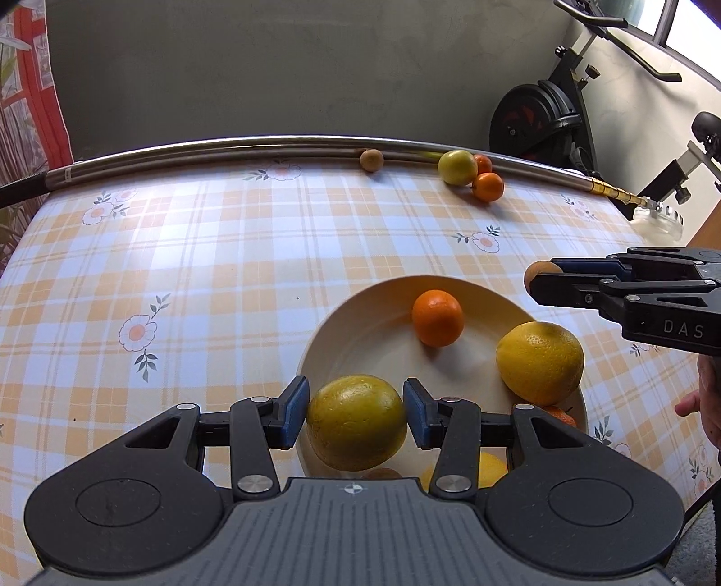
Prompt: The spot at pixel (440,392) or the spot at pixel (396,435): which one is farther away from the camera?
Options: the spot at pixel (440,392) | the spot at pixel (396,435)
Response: the spot at pixel (440,392)

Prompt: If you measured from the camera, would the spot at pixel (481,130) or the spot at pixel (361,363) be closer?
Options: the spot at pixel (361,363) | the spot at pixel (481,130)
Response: the spot at pixel (361,363)

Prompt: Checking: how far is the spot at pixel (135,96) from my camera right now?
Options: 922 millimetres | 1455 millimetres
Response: 922 millimetres

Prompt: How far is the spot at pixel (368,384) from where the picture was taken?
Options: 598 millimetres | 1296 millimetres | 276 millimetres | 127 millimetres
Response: 127 millimetres

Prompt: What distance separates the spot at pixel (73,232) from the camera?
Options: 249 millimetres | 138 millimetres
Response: 249 millimetres

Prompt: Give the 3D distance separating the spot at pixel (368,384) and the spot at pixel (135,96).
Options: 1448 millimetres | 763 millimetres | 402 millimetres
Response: 1448 millimetres

